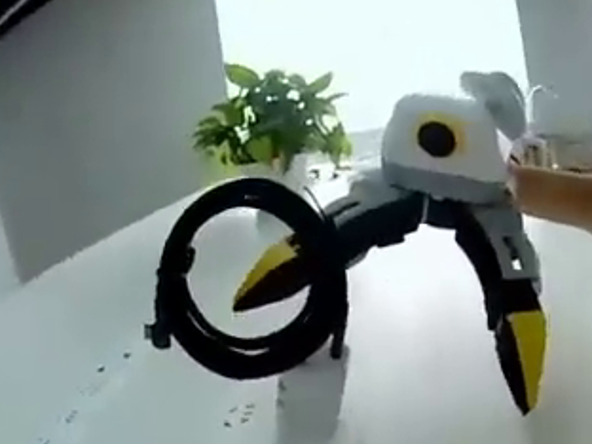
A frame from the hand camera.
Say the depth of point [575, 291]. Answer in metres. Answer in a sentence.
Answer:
The camera is 0.34 metres from point [575, 291].
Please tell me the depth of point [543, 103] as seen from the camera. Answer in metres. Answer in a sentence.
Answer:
It's 1.82 metres away.
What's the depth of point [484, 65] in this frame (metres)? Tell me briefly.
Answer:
About 1.88 metres.
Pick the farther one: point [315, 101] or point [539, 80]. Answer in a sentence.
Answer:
Point [539, 80] is more distant.
